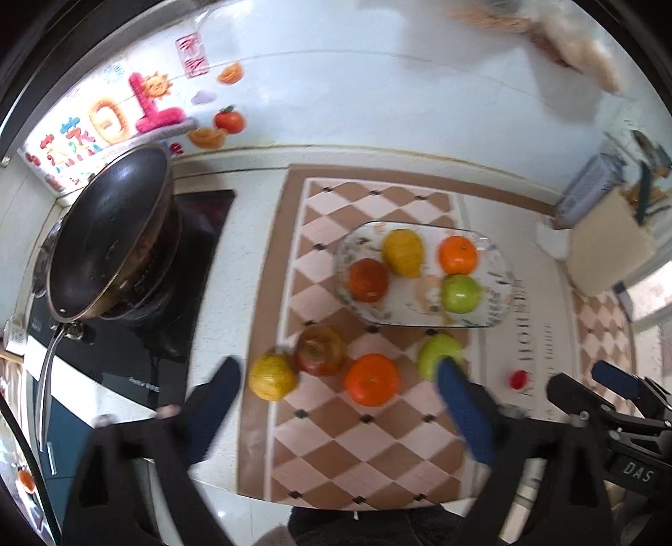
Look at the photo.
How wide do my fingers need to spread to hold the lemon at (402, 247)?
1. 113mm 2. 53mm
2
Which is nearest the camera out of the orange at (372, 378) and the lemon at (402, 247)?
1. the orange 2. the lemon
1
Compute the norm of the vector from the orange at (372, 378) to the green apple at (460, 292).
1. 99mm 2. 153mm
2
